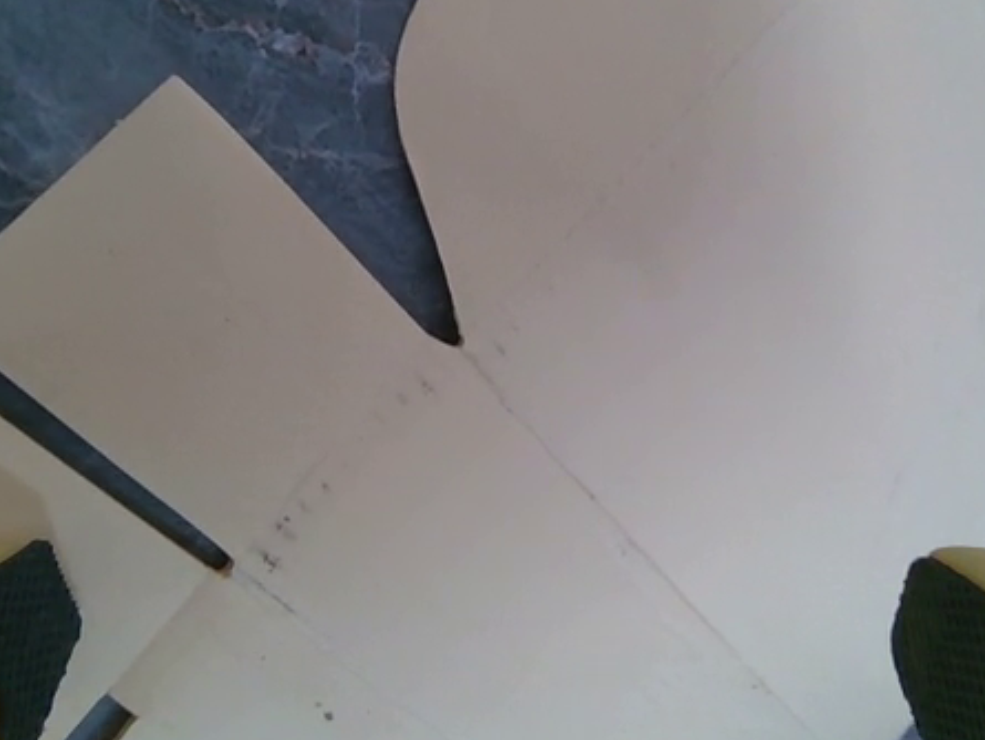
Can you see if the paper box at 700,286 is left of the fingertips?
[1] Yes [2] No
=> [2]
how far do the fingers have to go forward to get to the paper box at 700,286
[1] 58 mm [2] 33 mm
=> [1]
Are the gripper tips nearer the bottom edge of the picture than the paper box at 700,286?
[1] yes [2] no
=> [1]
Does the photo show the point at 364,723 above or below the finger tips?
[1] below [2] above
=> [1]
